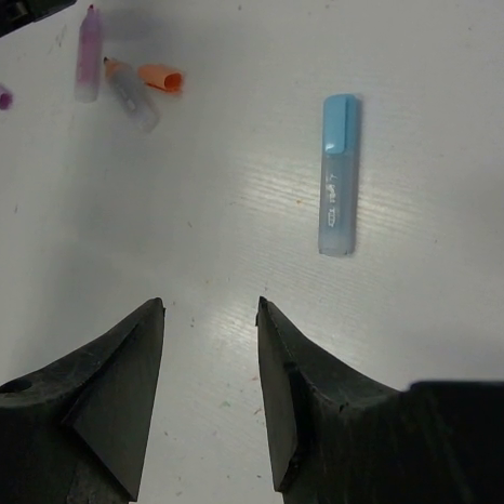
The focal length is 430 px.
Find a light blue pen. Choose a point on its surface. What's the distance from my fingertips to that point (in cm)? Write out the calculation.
Where the fingertips would meet: pixel (208, 310), depth ≈ 14.9 cm
Light blue pen: pixel (341, 108), depth ≈ 30.4 cm
Forward = object depth - fingertip depth = 30.4 - 14.9 = 15.5 cm
Right of the fingertips ≈ 9.0 cm
Down from the fingertips ≈ -12.5 cm
Distance = sqrt(forward^2 + right^2 + down^2) = sqrt(15.5^2 + 9.0^2 + (-12.5)^2) = 21.9 cm
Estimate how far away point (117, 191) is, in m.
0.445
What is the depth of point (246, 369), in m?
0.362
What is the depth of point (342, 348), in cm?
31.9
